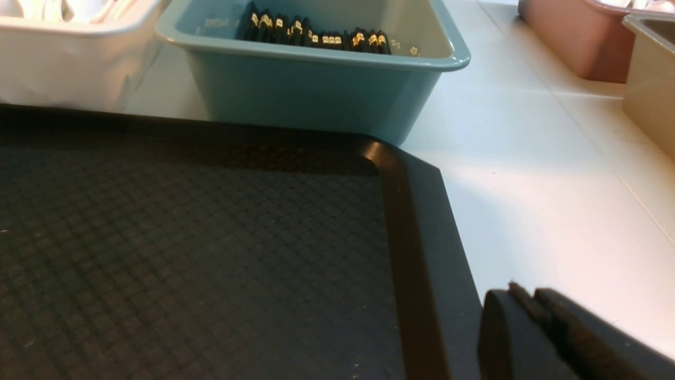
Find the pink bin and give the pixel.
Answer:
[570, 47]
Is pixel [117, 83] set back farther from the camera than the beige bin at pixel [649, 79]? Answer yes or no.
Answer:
no
